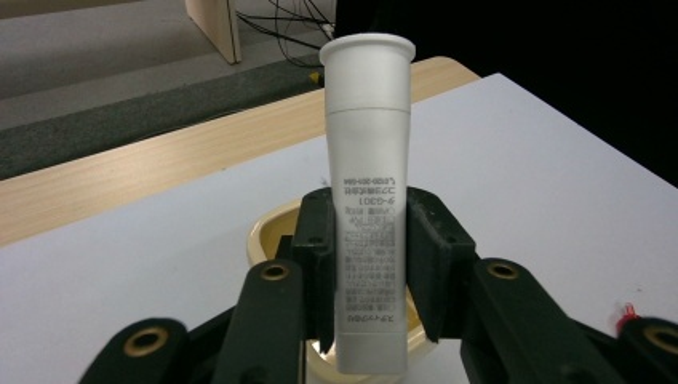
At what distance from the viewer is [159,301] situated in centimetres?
24.1

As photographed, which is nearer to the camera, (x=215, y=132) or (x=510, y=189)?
(x=510, y=189)

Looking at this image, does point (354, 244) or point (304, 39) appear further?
point (304, 39)

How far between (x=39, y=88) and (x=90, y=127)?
36.3 centimetres

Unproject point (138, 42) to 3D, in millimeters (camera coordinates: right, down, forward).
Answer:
(-1032, -771, 1770)

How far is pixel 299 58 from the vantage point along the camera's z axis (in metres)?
1.830

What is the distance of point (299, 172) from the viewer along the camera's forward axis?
33.3 cm

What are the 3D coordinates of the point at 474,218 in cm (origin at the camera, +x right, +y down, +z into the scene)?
(12.3, 2.4, 31.6)

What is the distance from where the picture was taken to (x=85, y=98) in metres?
1.442

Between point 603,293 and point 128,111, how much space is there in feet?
5.347

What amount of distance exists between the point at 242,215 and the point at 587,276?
0.294 meters

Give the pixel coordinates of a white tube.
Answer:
[368,199]

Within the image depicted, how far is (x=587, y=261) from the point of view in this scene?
0.296 metres

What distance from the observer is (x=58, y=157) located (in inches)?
48.30

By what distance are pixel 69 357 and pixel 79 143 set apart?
53.65 inches

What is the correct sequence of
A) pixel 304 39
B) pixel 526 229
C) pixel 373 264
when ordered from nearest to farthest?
1. pixel 373 264
2. pixel 526 229
3. pixel 304 39

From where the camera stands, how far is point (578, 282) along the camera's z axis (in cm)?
28.3

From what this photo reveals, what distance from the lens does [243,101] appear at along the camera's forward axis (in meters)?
1.544
